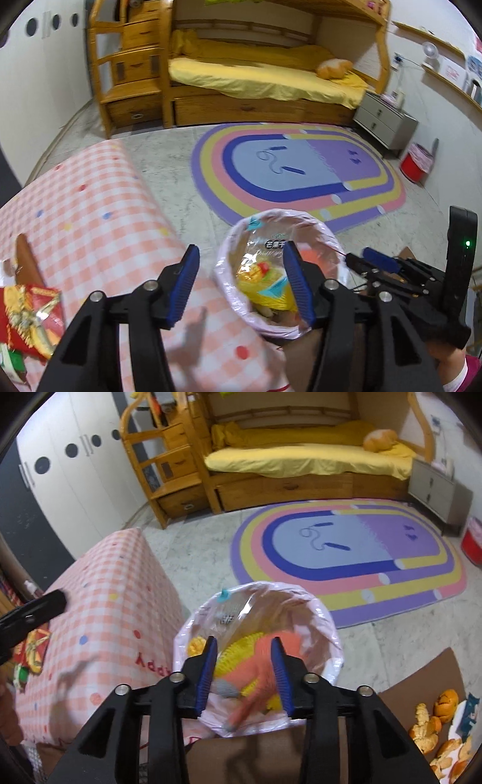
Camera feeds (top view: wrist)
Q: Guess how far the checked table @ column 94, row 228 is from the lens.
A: 183 mm
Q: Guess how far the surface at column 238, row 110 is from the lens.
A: 1190 mm
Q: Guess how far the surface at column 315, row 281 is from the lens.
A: 81 mm
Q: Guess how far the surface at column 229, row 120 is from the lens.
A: 1235 mm
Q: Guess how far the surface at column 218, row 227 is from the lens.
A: 701 mm
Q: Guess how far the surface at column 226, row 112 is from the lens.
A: 1180 mm
